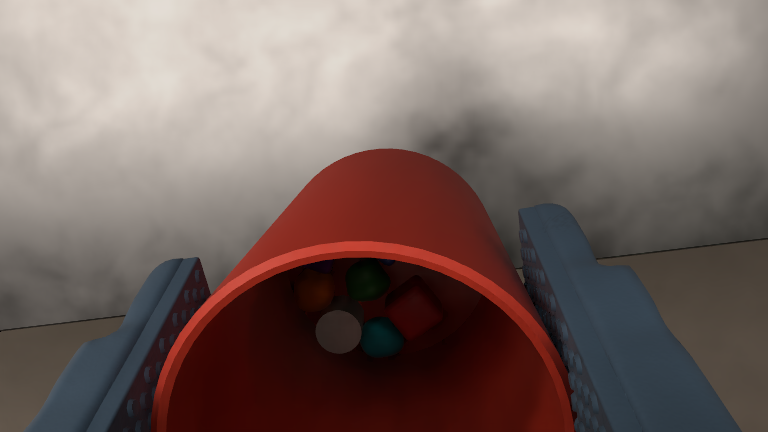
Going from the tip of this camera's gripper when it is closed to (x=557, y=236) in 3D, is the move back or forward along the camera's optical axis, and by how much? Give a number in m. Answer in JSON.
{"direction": "back", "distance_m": 0.022}

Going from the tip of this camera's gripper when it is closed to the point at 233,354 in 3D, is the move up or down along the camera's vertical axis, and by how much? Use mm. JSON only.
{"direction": "down", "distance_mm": 19}

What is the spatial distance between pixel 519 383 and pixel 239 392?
0.204ft

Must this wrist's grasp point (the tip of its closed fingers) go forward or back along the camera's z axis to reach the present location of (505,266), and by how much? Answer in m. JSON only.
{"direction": "back", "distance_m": 0.024}

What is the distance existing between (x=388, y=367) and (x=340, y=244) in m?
0.12

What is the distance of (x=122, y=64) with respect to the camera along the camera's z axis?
0.47 m

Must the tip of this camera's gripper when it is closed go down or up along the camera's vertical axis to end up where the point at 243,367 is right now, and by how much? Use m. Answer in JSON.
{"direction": "down", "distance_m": 0.023}

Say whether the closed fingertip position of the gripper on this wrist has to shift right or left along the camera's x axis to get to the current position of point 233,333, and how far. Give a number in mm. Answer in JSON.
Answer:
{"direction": "left", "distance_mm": 30}

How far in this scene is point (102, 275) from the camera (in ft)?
1.64

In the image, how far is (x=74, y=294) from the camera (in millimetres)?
507

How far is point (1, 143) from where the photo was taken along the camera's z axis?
1.592 feet

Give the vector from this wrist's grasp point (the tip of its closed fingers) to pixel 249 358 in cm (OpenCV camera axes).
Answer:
(-2.8, 2.2, 1.5)

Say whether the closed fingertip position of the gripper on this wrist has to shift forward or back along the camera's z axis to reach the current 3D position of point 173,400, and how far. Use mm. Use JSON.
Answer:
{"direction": "back", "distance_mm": 38}

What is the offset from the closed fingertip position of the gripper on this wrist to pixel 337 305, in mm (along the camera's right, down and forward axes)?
(-10, 16, 62)

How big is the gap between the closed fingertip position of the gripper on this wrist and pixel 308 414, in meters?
0.05

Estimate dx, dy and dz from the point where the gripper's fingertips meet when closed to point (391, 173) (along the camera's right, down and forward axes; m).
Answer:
(0.006, -0.023, 0.018)

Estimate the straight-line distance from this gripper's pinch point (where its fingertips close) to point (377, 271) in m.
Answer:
0.06

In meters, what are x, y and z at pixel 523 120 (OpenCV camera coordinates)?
(0.091, -0.062, 0.451)

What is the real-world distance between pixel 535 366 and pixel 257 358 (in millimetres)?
71

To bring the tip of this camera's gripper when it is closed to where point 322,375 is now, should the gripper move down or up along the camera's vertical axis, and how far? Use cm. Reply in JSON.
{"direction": "down", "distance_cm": 3.4}
